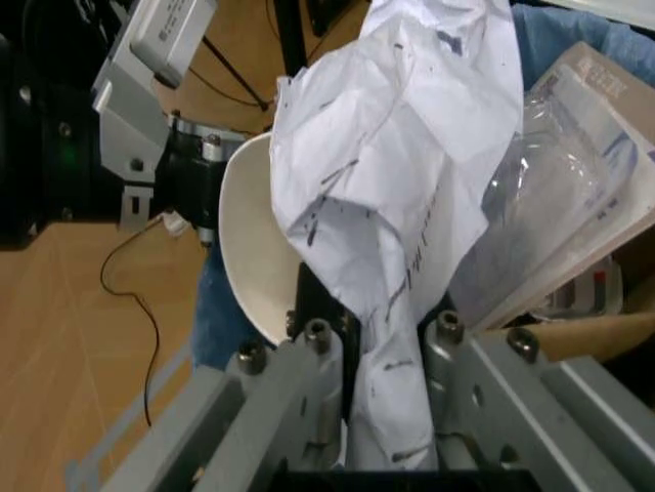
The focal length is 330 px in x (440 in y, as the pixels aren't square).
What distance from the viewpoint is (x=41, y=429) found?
1.042 m

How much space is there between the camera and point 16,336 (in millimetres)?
1242

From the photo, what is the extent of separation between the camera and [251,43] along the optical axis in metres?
1.781

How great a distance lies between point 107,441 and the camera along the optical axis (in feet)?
3.203

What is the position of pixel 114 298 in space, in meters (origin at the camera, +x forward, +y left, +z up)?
(1.196, 0.759, -0.134)

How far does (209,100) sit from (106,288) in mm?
831

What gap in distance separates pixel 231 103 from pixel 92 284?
83.8 cm

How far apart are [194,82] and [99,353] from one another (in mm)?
1145

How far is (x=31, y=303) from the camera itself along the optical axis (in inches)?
51.13

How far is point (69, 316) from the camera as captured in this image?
3.993 feet

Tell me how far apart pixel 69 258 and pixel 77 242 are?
6.0 cm

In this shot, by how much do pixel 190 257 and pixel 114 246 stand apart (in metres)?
0.370

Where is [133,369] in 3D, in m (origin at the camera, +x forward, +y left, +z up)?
(1.053, 0.606, -0.286)

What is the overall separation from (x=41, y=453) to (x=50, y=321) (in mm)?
381

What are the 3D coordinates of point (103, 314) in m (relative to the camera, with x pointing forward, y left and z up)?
(1.179, 0.786, -0.173)

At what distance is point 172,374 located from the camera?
40.52 inches

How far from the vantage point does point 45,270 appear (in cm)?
136.1

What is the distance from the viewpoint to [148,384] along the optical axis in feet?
3.372
